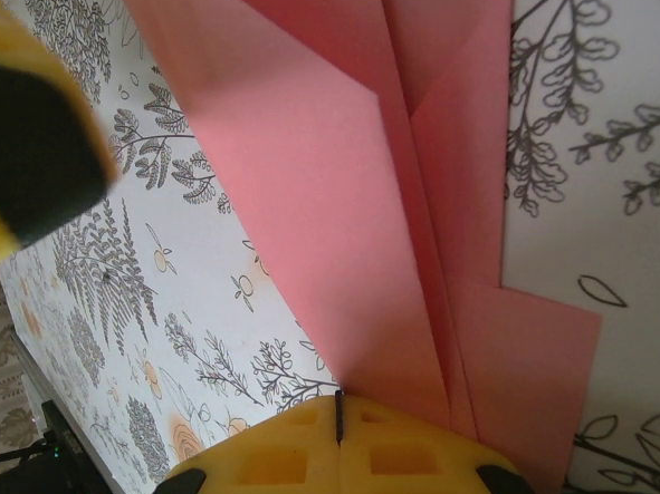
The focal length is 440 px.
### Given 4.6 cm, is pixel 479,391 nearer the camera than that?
no

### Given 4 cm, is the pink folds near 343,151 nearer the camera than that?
no

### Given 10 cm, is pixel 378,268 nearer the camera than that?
yes

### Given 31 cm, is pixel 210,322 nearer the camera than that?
yes

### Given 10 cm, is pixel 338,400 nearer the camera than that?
yes

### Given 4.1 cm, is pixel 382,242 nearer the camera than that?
no

